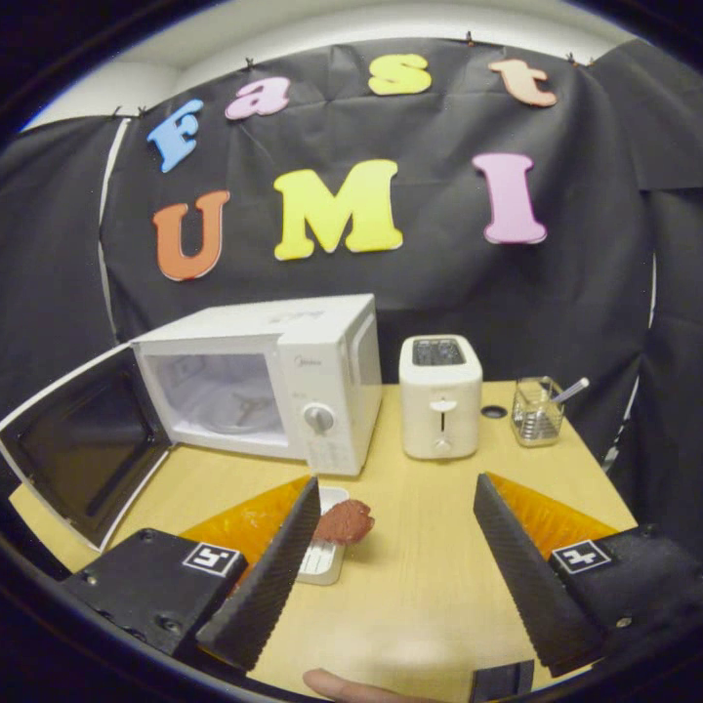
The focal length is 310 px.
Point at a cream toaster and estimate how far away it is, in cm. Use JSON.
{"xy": [440, 367], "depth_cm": 47.9}
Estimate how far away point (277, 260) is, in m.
0.80
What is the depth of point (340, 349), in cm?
36.7
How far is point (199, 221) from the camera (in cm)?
76.8
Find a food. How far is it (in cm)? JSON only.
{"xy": [353, 518], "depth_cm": 25.8}
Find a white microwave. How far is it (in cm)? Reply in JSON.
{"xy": [249, 379], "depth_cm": 59.6}
